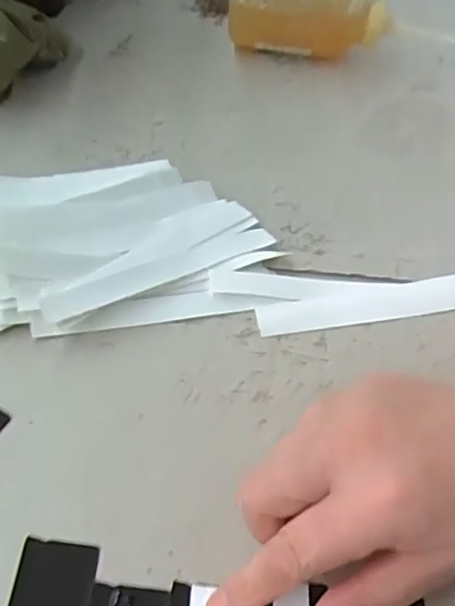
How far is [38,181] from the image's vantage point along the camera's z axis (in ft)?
1.275

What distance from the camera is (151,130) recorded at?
43.3cm

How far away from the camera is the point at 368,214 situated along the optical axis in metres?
0.402

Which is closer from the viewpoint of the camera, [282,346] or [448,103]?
[282,346]

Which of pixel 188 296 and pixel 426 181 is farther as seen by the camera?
pixel 426 181

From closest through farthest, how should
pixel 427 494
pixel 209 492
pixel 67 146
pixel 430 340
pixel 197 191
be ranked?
pixel 427 494 → pixel 209 492 → pixel 430 340 → pixel 197 191 → pixel 67 146

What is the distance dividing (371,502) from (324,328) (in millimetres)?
138

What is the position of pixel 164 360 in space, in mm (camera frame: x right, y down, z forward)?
(-33, 30, 310)

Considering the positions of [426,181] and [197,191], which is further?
[426,181]

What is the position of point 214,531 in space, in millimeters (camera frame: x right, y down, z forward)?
(-6, 100, 253)

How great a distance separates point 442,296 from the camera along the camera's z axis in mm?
348

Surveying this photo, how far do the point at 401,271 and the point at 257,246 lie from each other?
0.085m

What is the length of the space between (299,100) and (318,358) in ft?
0.794

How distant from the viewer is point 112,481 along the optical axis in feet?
0.870

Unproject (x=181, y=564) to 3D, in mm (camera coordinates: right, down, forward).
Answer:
(-19, 110, 242)

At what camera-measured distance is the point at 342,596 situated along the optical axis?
8.31 inches

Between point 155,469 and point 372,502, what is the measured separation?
108mm

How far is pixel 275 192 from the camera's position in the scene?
40.1 centimetres

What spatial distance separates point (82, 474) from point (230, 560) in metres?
0.077

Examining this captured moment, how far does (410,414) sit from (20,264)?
202 millimetres

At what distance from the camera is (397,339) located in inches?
12.98

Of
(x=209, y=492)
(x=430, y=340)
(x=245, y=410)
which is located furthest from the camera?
(x=430, y=340)

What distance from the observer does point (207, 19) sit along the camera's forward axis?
0.542m
